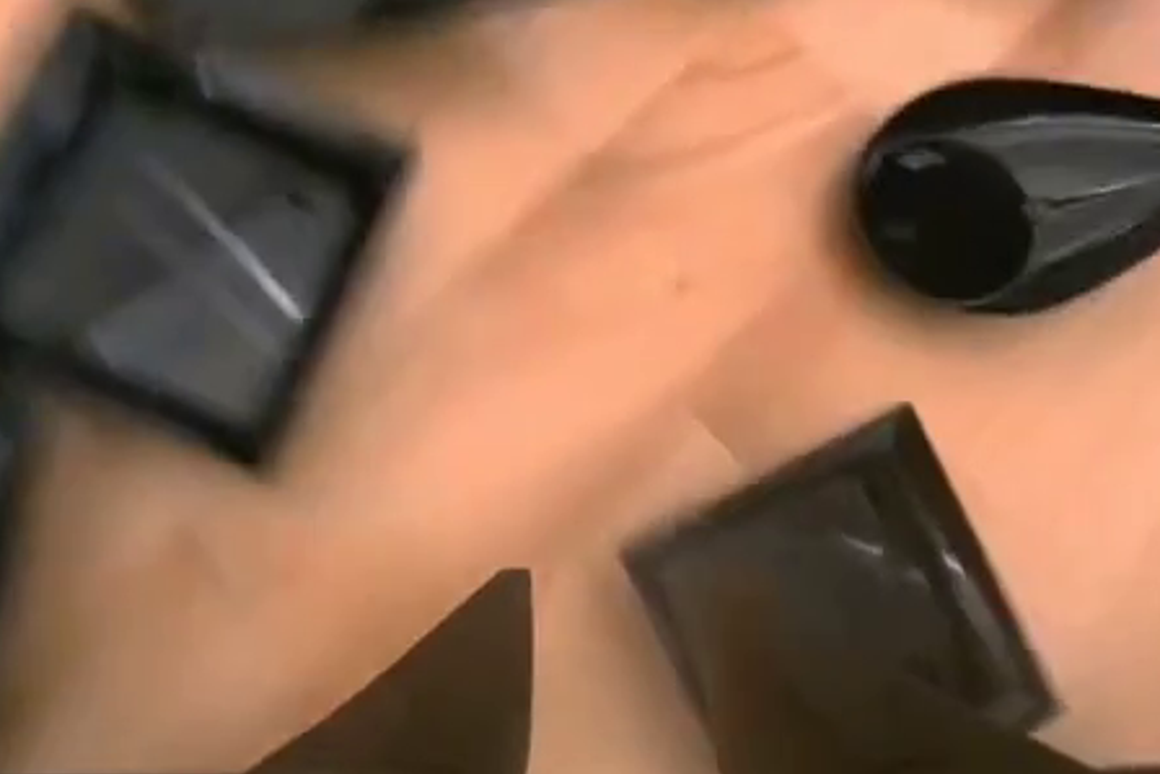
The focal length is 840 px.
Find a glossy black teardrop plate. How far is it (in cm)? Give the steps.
Location: (1031, 179)
Endpoints: (1068, 297), (1098, 90)
Size in pixels = √((1098 − 1068)² + (297 − 90)²) = 209 px
Physical size ≈ 4.4 cm
Depth = focal length × physical size / size in pixels = 840 × 4.4 / 209 = 17.7 cm
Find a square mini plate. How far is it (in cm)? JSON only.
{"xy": [847, 529], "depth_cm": 14.9}
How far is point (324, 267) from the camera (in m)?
0.142
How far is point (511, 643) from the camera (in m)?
0.082
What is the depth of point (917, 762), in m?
0.061
